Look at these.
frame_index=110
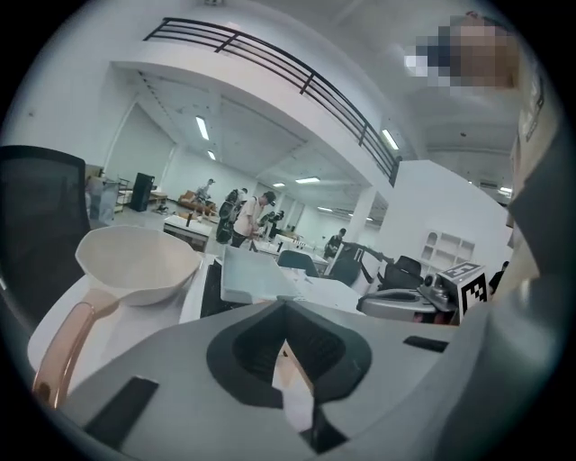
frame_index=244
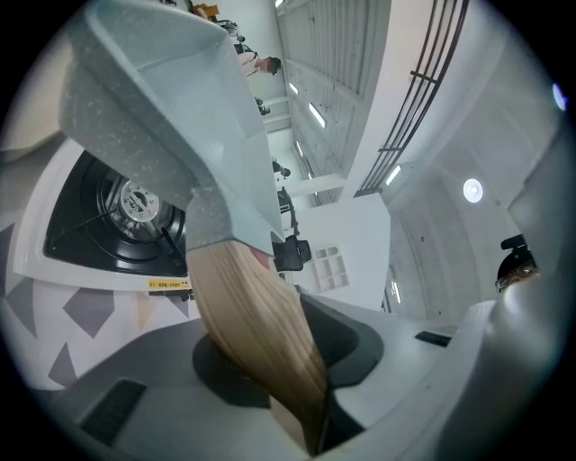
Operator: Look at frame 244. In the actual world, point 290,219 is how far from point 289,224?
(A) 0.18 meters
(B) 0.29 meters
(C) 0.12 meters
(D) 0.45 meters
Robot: C
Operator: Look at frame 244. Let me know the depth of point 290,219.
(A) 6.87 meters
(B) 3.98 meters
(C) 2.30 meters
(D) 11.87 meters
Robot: C
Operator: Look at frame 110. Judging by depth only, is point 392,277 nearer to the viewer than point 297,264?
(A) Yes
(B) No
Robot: B
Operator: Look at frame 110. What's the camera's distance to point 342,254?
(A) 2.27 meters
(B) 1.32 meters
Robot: A
